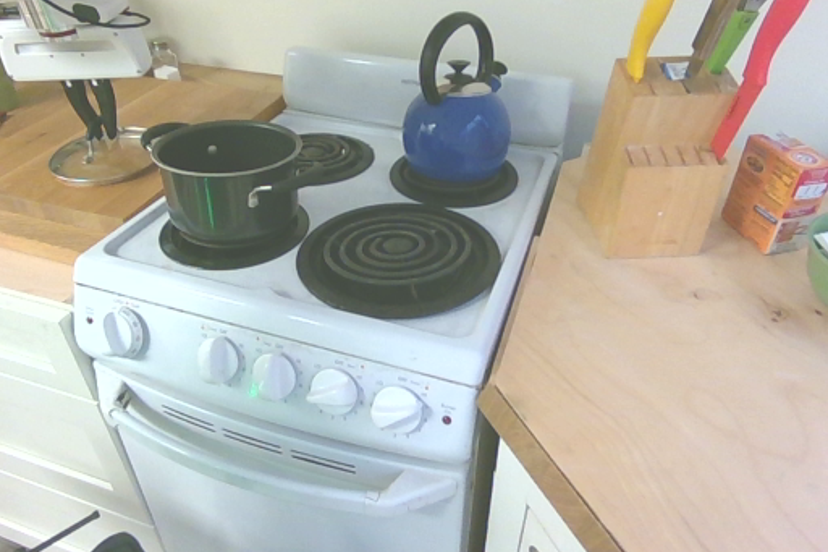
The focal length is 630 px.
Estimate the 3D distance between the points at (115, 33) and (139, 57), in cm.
4.1
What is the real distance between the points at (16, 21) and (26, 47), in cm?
3.3
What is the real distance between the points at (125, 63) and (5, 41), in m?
0.160
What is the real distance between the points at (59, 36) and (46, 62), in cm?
5.8
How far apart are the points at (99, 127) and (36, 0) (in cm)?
20.1
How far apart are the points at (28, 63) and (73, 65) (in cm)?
6.4
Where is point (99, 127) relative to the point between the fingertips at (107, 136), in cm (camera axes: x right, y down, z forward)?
-1.0, -1.4, -0.4
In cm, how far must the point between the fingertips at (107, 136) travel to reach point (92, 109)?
4.3
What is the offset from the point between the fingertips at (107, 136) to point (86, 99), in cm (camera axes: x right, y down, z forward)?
-1.4, -4.7, -3.4
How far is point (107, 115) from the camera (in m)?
0.896
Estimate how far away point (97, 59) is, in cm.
83.5
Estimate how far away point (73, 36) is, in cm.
82.0
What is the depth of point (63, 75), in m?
0.856
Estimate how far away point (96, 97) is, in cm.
88.0
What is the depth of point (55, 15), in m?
0.781
